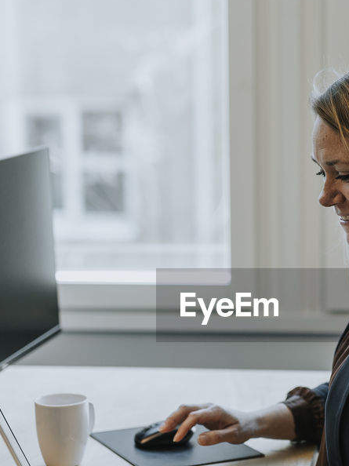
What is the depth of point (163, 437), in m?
1.405
